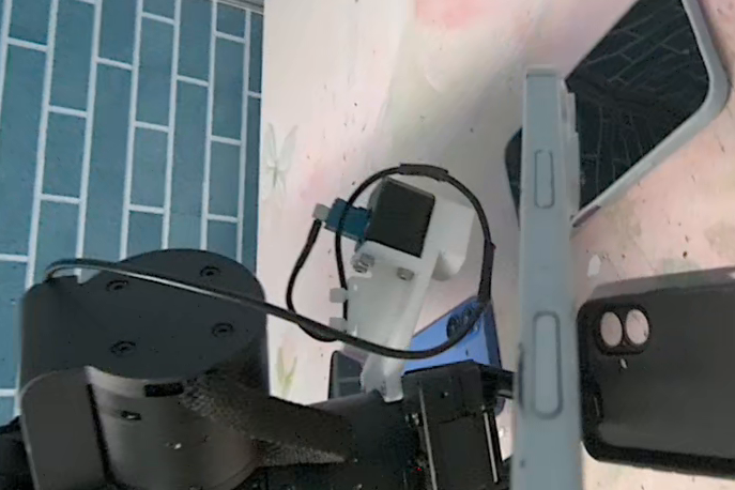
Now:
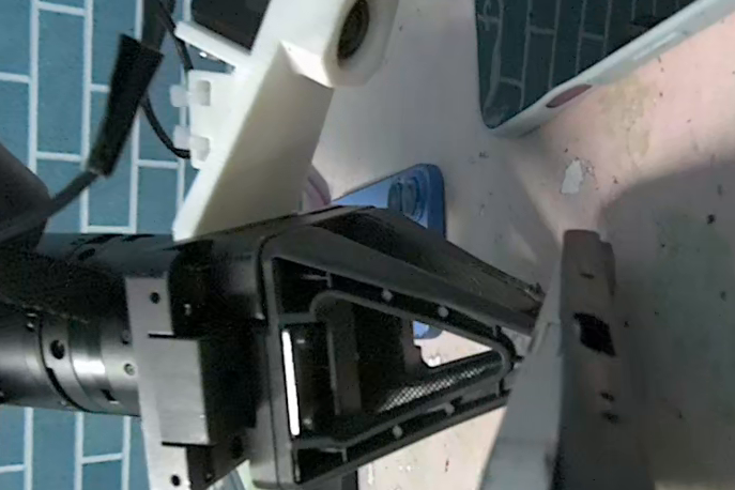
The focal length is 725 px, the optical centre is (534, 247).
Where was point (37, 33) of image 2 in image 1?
hidden
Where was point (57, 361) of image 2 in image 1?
moved
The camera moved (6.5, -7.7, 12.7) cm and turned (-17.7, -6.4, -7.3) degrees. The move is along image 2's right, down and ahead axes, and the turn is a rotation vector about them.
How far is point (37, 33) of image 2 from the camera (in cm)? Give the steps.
Same point in image 1: hidden, so can't triangulate
Estimated depth ≈ 65.2 cm
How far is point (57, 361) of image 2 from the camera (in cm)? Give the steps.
Same point in image 1: it moved, so can't triangulate
Estimated depth ≈ 19.7 cm
